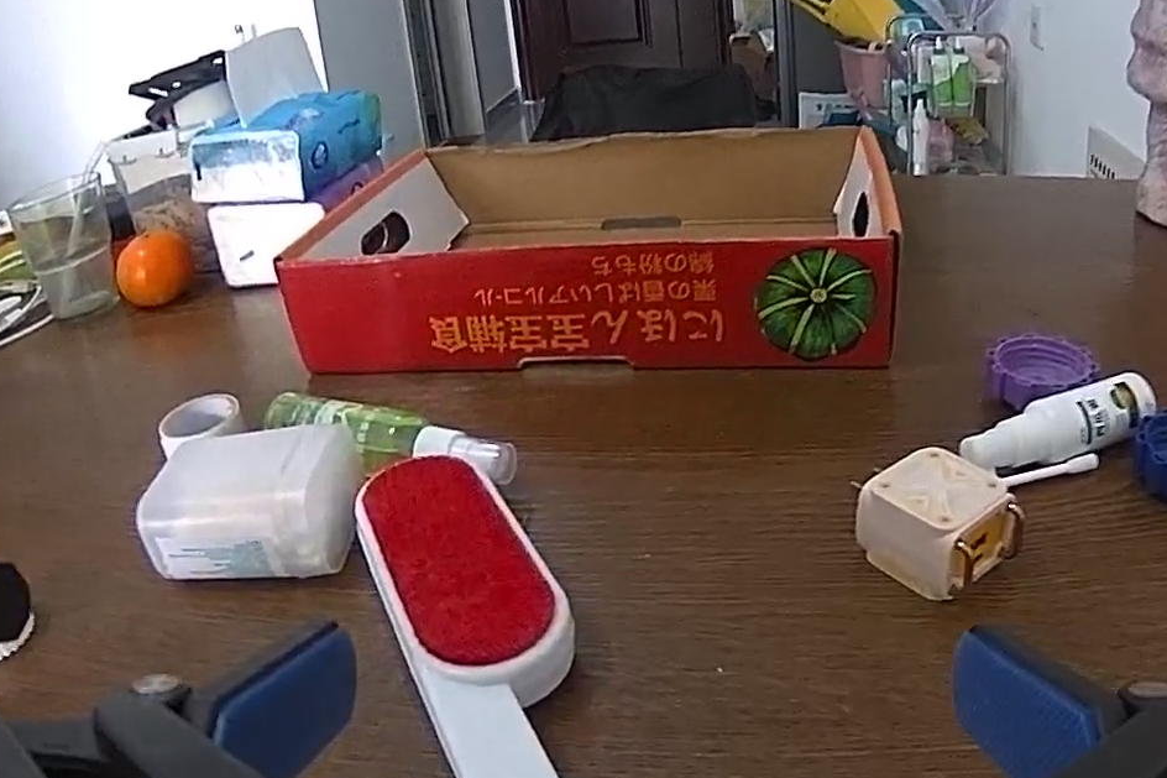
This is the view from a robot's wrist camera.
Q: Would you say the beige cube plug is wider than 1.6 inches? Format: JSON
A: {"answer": true}
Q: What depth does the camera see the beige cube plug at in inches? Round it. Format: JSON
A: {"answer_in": 12}
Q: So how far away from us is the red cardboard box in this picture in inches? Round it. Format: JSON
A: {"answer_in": 17}
